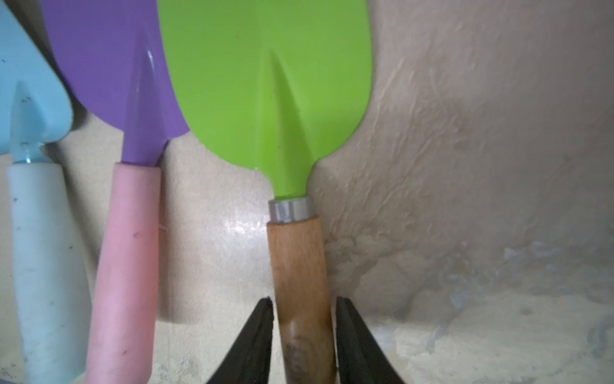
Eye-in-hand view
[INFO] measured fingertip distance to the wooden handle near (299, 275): 0.026 m
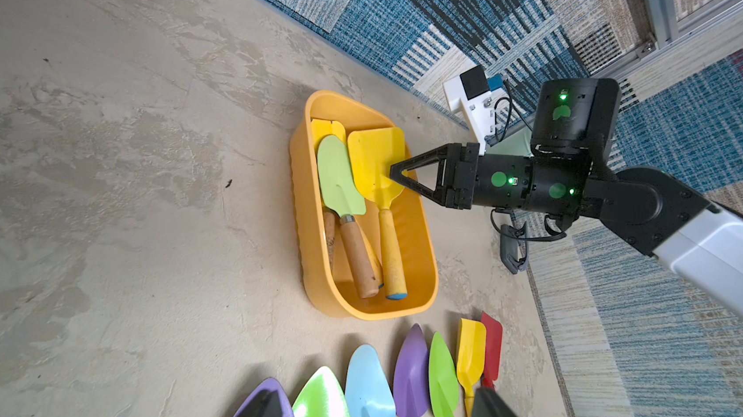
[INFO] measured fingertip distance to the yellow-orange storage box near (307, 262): 0.215 m
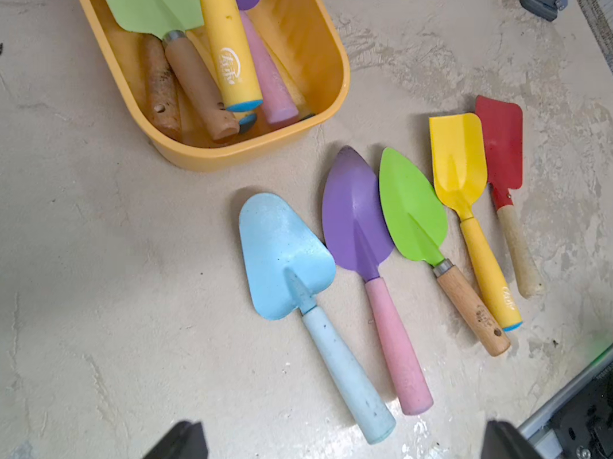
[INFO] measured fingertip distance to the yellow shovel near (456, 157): 0.325 m
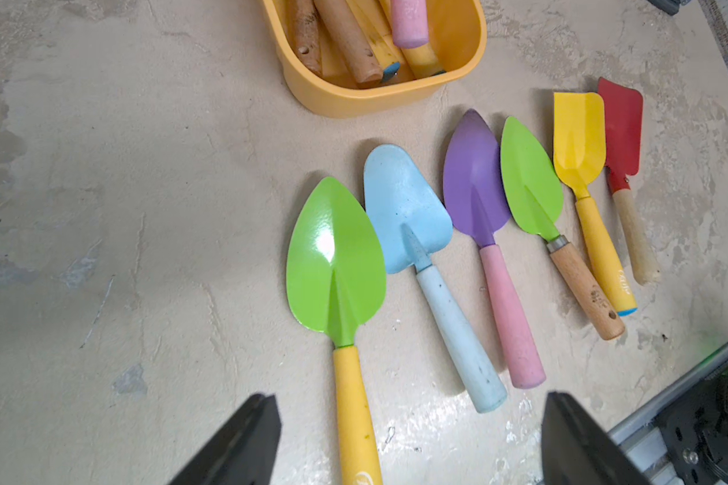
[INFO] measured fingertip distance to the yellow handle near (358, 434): 0.181 m
